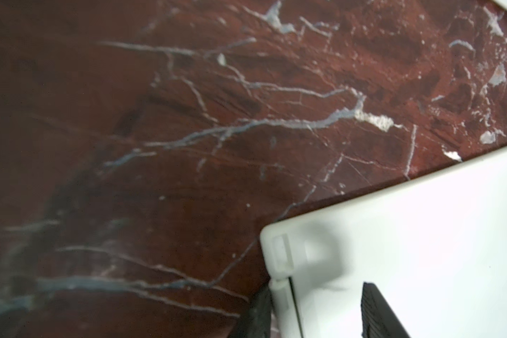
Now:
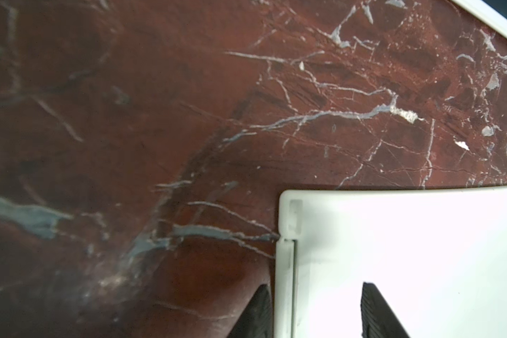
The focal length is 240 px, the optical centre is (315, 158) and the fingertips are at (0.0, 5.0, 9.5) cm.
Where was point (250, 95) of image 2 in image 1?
[142, 102]
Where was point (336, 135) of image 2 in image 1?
[276, 150]
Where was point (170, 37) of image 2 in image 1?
[3, 20]
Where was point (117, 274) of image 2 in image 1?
out of view
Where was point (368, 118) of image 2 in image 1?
[324, 128]
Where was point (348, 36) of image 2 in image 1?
[292, 17]
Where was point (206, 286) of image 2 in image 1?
out of view
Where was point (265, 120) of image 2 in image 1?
[168, 135]
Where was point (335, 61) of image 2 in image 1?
[273, 52]
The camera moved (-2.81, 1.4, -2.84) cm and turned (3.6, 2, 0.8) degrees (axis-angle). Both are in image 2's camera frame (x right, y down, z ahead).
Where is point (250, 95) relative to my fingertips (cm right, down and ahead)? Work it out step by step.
Same point in image 1: (142, 102)
Lens distortion: small
Without the rotation = (142, 102) rotated by (-3.6, -2, -0.8) degrees = (131, 119)
Parallax in x = 131 − 250 = -119 px
Pixels from centre = 131 − 315 = -184 px
Depth = (focal length × move right − pixels from centre × move ahead) / parallax = (240 × (-2.81) − (-184) × (-2.84)) / (-119) = (-674.4 − 522.56) / (-119) = -1196.96 / (-119) = 10.1 cm
Right of the camera ≈ -2.8 cm
Down from the camera ≈ -2.5 cm
Offset = (right, down, depth) − fingertips = (-2.8, -2.5, 10.1) − (0.0, 5.0, 9.5) = (-2.8, -7.5, 0.6) cm
Between the fingers? no
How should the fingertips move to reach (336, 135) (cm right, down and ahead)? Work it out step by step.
Same point in image 1: (276, 150)
Lens distortion: small
Without the rotation = (276, 150) rotated by (-3.6, -2, -0.8) degrees = (267, 166)
Parallax in x = 267 − 336 = -69 px
Pixels from centre = 267 − 315 = -48 px
Depth = (focal length × move right − pixels from centre × move ahead) / parallax = (240 × (-2.81) − (-48) × (-2.84)) / (-69) = (-674.4 − 136.32) / (-69) = -810.72 / (-69) = 11.7 cm
Right of the camera = (x − centre x) × depth / focal length = (336 − 315) × 11.7 / 240 = 1.0 cm
Down from the camera = (y − centre y) × depth / focal length = (135 − 158) × 11.7 / 240 = -1.1 cm
Offset = (right, down, depth) − fingertips = (1.0, -1.1, 11.7) − (0.0, 5.0, 9.5) = (1.0, -6.1, 2.2) cm
Between the fingers? no
